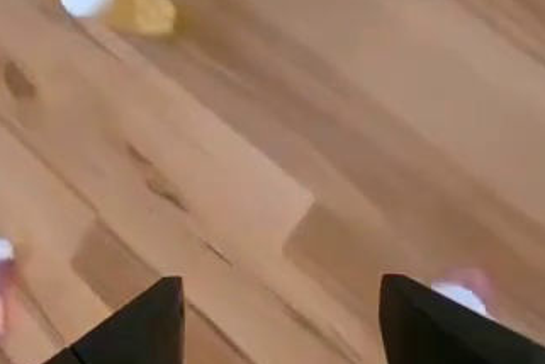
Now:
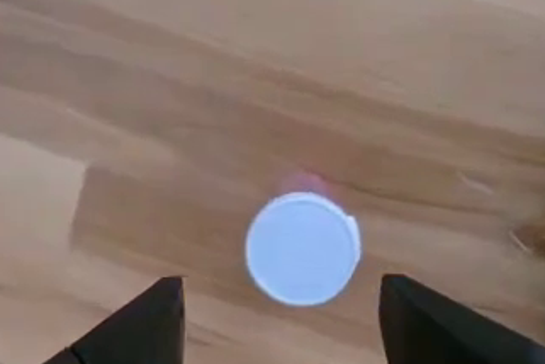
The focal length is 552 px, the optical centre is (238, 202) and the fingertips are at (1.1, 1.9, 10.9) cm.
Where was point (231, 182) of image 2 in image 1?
[418, 255]
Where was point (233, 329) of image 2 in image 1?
[364, 350]
